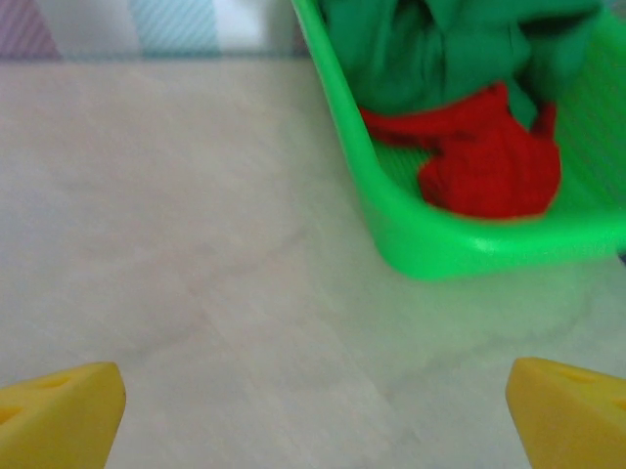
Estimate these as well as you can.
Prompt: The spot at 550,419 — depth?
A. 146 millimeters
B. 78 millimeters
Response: B. 78 millimeters

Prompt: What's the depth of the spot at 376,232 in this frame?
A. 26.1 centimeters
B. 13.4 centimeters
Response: A. 26.1 centimeters

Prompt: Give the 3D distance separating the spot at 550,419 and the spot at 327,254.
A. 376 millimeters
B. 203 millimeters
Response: B. 203 millimeters

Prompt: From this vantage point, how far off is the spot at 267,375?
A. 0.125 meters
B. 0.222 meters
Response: B. 0.222 meters

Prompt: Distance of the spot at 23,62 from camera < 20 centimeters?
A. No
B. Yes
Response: A. No

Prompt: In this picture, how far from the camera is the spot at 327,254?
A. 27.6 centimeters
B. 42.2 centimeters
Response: A. 27.6 centimeters

